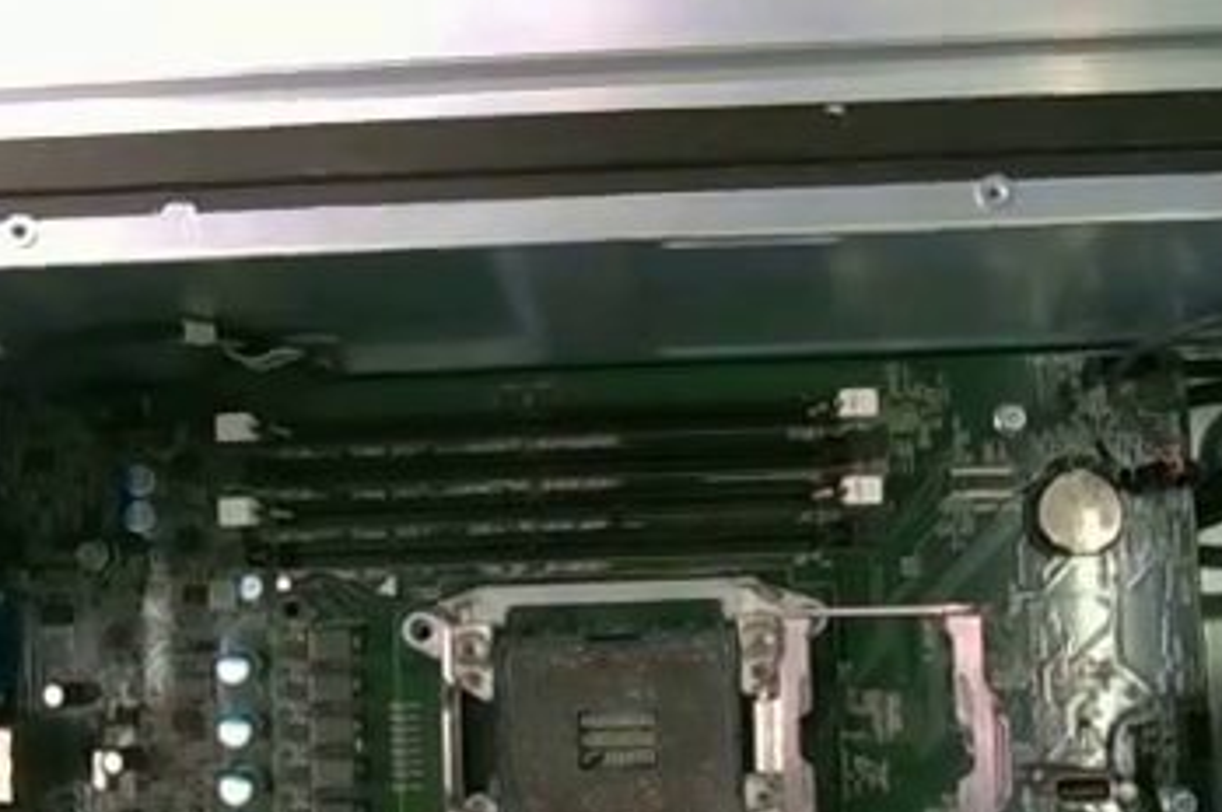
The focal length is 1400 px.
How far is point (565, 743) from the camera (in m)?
0.33
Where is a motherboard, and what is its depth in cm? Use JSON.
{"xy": [369, 642], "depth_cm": 34.0}
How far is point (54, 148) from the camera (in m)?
0.20
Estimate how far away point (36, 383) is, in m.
0.33
